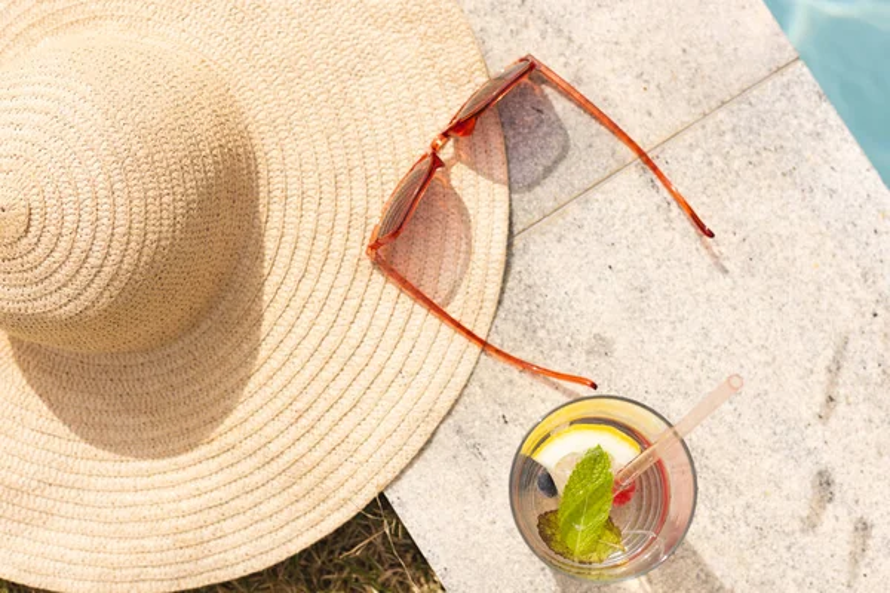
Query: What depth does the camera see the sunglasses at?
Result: Its depth is about 648 mm.
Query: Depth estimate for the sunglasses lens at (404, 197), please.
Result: About 649 mm.
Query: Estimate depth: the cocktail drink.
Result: The depth is 597 mm.
